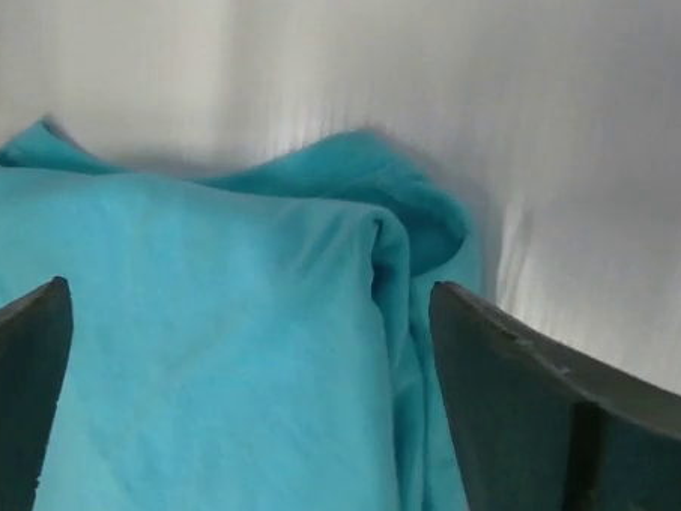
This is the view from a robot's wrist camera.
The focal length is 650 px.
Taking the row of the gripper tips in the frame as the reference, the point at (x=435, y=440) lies below it.
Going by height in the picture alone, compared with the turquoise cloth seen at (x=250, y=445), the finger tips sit higher.
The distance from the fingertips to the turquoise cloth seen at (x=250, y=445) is 8.4 centimetres.
